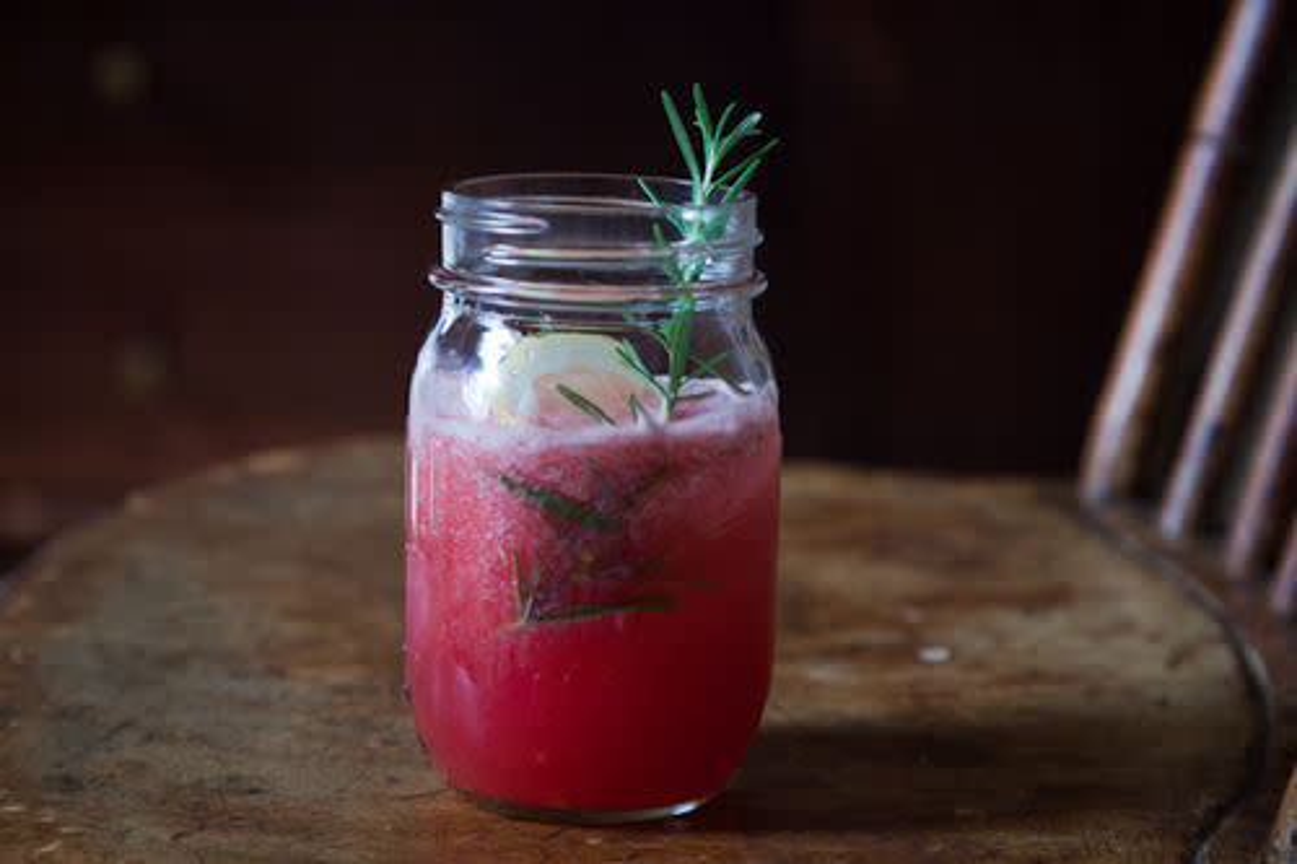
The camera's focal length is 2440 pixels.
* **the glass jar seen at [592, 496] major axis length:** 0.132 metres
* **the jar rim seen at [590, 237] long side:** 0.065 metres
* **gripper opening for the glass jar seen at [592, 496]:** 0.075 metres
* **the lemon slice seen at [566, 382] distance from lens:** 0.492 metres
